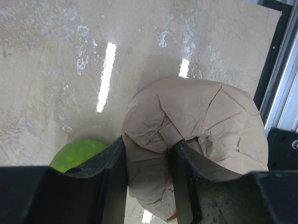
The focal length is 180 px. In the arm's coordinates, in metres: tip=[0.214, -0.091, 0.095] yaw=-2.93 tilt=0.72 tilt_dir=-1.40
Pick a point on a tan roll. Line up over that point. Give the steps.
Tan roll: pixel (209, 126)
Spot straight below the gripper: (151, 136)
Error right in the picture ~ 0.037 m
Error up in the picture ~ 0.015 m
Picture right, in the arm's axes = (cos(yaw), sin(yaw)) = (cos(-2.93), sin(-2.93)) = (-0.978, -0.210)
Picture up, in the arm's axes = (-sin(yaw), cos(yaw)) = (0.210, -0.978)
Move = error right * picture right + error up * picture up = 0.037 * (-0.978, -0.210) + 0.015 * (0.210, -0.978) = (-0.033, -0.022) m
Goal = tip + move = (0.214, -0.091) + (-0.033, -0.022) = (0.181, -0.113) m
Distance to move = sqrt((-0.033)**2 + (-0.022)**2) = 0.040 m
Lined up before moving (within 0.02 m)? 0.040 >= 0.02, so no
